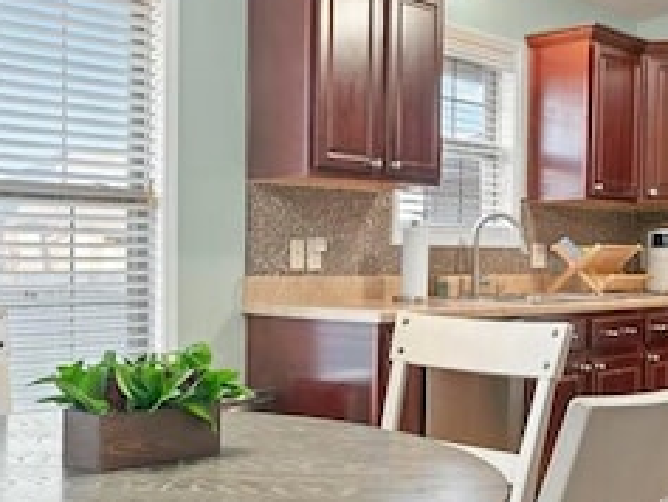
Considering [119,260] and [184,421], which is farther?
[119,260]

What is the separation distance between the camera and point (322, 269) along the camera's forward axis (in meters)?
3.93

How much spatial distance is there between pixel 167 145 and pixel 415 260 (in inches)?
49.8

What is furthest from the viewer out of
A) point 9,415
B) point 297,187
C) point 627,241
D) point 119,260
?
point 627,241

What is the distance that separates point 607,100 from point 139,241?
9.03ft

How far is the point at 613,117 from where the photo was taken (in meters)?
5.07

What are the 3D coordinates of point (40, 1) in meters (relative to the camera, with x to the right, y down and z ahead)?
(-0.93, -0.79, 2.97)

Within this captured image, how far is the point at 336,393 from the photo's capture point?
3.35 metres

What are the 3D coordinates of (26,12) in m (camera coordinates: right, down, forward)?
(-0.96, -0.75, 2.93)

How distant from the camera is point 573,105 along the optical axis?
4.96 metres

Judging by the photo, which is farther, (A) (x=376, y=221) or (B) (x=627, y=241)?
(B) (x=627, y=241)

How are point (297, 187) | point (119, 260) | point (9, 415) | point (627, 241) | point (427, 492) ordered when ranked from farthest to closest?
point (627, 241), point (297, 187), point (119, 260), point (9, 415), point (427, 492)

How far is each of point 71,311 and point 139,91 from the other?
797 millimetres

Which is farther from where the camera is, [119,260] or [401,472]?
[119,260]

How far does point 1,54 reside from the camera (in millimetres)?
2858

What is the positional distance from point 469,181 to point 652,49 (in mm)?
1290

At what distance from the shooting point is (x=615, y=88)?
5077mm

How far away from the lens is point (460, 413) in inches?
134

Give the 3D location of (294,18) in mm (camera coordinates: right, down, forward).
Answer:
(-153, -831, 3486)

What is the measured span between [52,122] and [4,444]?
64.9 inches

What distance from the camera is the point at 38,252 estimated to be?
296cm

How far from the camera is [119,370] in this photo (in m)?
1.45

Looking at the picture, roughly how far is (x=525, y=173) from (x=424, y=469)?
12.3 feet
